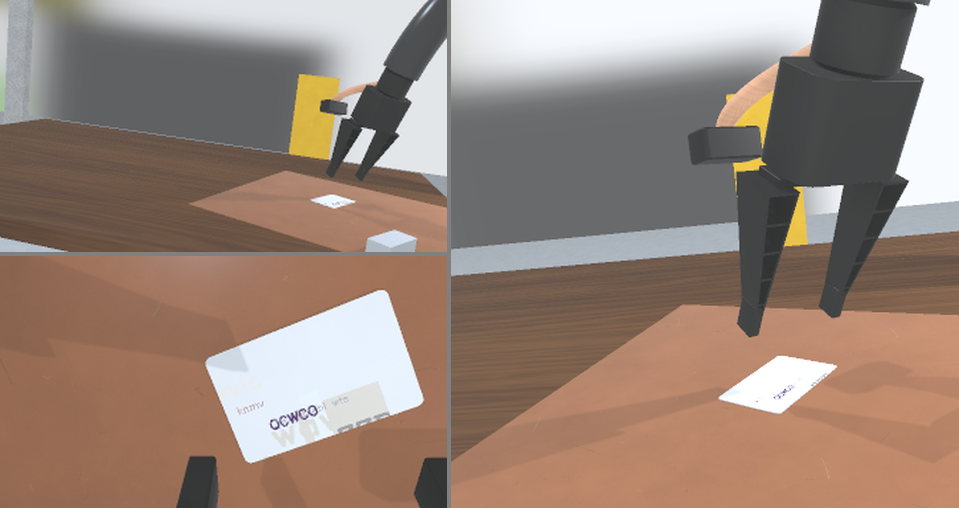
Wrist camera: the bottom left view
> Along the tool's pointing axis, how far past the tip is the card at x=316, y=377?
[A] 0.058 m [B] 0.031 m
A
